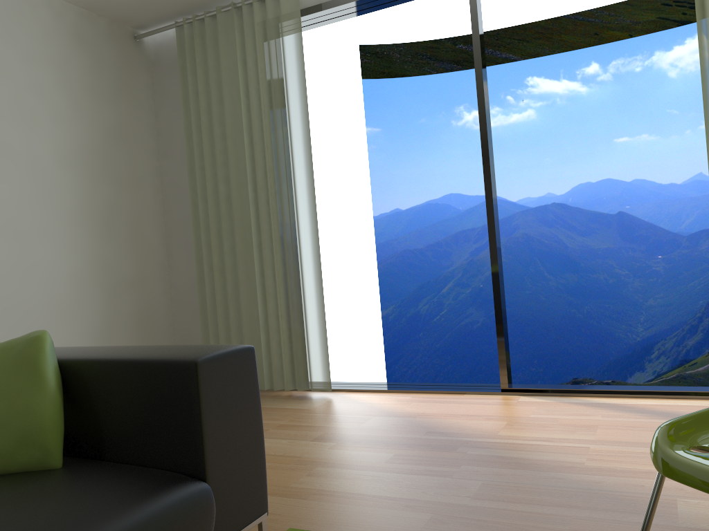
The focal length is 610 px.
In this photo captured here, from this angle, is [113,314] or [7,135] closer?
[7,135]

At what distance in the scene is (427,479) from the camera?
2.26 metres

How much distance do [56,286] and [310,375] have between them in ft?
5.37

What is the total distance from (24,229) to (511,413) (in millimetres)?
2897

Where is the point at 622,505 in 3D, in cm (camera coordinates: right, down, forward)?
(83, 74, 190)

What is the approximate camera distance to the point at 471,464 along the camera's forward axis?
93.6 inches

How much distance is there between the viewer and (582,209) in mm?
9091

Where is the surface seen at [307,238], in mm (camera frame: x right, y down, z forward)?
(-295, -168, 3872)

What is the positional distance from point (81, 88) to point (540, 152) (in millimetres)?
7032

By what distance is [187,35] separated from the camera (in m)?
4.22

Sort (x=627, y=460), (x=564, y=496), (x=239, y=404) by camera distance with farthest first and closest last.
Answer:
(x=627, y=460), (x=564, y=496), (x=239, y=404)

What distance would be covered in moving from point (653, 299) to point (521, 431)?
6926mm

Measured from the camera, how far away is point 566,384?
30.4 ft

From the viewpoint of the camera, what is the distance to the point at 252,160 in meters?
4.07

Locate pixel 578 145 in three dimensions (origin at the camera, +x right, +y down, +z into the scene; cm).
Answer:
(331, -178, 908)

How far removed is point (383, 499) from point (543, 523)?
1.79 ft

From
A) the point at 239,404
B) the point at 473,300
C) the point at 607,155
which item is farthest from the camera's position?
the point at 473,300

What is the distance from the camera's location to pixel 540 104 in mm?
9259

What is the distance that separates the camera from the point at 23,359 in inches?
62.1

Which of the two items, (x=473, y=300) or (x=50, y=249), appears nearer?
(x=50, y=249)

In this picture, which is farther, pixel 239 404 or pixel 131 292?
pixel 131 292

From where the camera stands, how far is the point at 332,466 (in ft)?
8.19

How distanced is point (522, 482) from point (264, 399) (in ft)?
6.81
